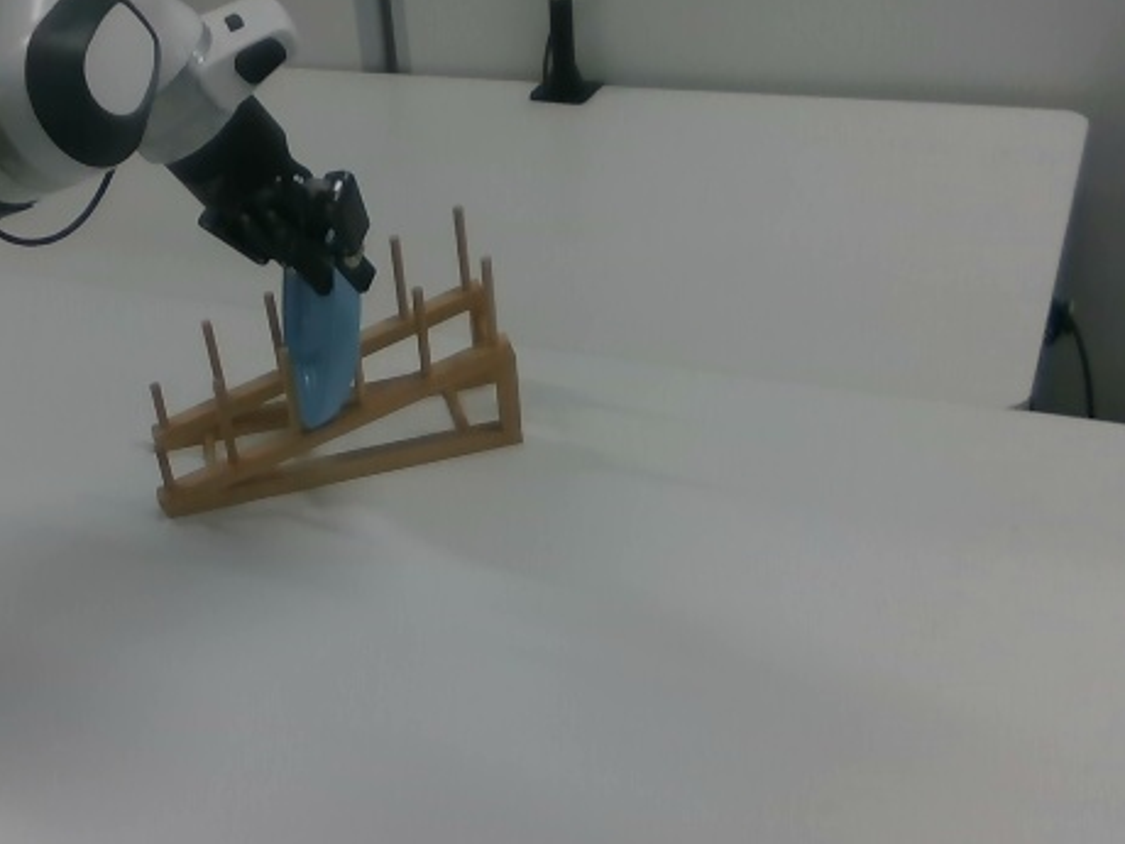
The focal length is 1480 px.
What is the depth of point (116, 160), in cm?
84.9
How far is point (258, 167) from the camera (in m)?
0.967
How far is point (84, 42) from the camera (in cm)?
81.5
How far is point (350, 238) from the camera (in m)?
1.006
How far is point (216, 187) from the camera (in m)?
0.968
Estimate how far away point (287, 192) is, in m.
0.988
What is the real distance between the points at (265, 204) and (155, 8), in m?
0.167
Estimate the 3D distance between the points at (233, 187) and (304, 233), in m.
0.068
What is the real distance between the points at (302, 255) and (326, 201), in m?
0.099
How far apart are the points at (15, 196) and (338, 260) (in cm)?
25.3
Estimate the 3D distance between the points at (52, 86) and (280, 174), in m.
0.208
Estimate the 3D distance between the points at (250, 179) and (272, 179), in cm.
1.6
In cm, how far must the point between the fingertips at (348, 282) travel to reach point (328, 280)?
1.8
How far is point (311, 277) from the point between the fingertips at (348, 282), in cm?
2.7
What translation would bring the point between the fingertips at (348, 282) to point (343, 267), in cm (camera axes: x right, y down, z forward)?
-0.3, -0.7, -3.8
